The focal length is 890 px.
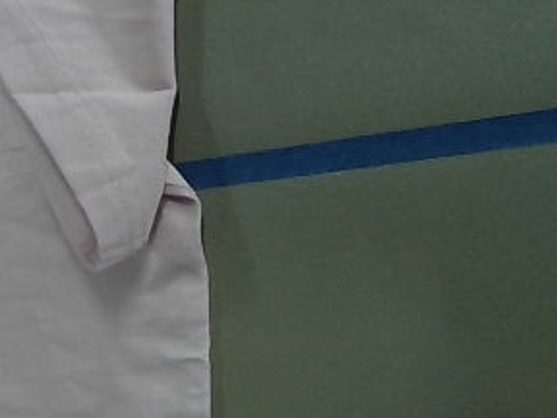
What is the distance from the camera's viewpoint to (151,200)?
0.926ft

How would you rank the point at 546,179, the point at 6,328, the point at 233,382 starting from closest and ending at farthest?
the point at 546,179 → the point at 233,382 → the point at 6,328

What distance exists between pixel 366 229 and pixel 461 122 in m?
0.04

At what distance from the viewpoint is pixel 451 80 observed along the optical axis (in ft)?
0.89

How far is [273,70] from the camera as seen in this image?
0.937 feet

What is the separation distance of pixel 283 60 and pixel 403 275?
3.04 inches

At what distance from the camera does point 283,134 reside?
0.28 metres

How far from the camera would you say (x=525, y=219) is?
0.866 ft

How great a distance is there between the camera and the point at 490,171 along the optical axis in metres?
0.27

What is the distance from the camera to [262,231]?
28.5 cm

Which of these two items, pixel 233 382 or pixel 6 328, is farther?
pixel 6 328

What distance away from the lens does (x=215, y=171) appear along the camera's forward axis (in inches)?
11.40

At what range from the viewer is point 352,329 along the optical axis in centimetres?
27.6

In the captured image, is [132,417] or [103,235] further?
[132,417]

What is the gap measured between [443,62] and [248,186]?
0.07m

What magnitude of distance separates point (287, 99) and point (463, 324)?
0.09m

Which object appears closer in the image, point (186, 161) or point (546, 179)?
point (546, 179)

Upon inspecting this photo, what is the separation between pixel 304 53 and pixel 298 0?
0.02 metres

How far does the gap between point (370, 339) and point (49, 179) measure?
0.11m

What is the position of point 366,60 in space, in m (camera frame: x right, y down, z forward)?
(0.028, -0.046, 0.278)

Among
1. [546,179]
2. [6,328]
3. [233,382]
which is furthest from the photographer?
[6,328]

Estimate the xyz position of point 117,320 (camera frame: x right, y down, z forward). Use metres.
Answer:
(-0.053, 0.036, 0.295)

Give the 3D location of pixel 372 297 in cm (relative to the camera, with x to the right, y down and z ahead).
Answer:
(2.8, 2.6, 27.5)
